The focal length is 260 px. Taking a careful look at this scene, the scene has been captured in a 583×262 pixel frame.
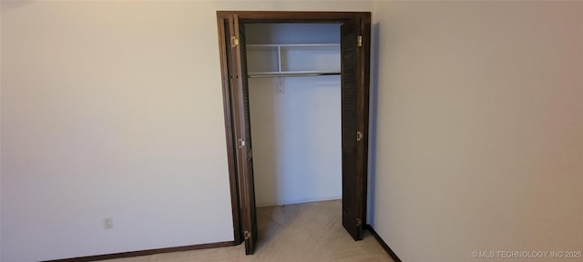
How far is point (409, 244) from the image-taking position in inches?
76.5

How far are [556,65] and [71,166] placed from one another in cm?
300

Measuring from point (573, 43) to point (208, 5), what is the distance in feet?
6.86

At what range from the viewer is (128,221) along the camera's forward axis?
224 centimetres

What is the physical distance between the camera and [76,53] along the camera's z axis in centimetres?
195

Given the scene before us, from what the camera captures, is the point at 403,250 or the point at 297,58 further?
the point at 297,58

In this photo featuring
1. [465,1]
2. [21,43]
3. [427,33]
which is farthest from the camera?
[21,43]

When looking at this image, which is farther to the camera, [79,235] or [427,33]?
[79,235]

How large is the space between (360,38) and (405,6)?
398 mm

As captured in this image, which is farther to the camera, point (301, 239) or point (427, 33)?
point (301, 239)

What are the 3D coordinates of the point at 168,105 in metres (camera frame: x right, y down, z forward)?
(-0.99, -0.20, 2.11)

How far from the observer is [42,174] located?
2.07 meters

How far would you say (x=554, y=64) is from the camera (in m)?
0.94

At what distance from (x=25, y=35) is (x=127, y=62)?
26.9 inches

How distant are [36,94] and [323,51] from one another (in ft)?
8.38

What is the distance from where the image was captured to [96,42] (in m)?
1.96

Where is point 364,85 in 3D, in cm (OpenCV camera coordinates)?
(61, -38, 215)

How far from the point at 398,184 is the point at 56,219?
9.17ft

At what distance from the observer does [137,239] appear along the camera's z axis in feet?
7.50

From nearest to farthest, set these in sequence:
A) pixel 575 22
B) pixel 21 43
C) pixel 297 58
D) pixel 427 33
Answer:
pixel 575 22
pixel 427 33
pixel 21 43
pixel 297 58

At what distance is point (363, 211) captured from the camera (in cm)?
250

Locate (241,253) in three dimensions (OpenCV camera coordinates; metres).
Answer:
(-0.44, 1.09, 2.31)

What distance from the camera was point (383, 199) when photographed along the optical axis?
2.29m
